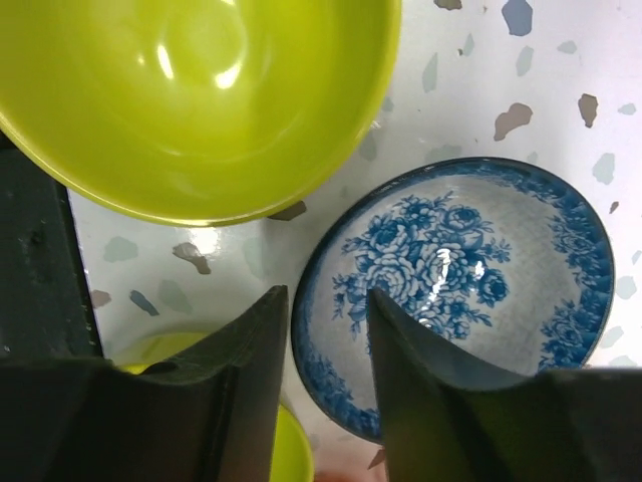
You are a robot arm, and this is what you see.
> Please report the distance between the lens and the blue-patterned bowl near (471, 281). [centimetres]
I'd estimate 19 cm.
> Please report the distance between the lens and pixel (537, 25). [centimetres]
I'd estimate 16 cm.
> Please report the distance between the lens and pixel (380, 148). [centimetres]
I'd estimate 17 cm.
